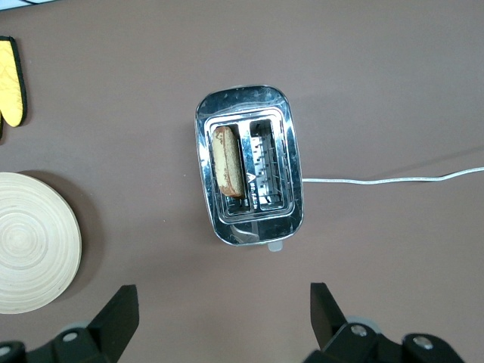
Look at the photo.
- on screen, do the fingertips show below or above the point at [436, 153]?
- below
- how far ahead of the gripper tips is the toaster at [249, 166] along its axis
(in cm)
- about 29.3 cm
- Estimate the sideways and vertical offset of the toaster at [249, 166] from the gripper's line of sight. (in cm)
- right 2.3 cm; up 5.1 cm
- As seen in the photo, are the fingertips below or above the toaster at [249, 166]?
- below
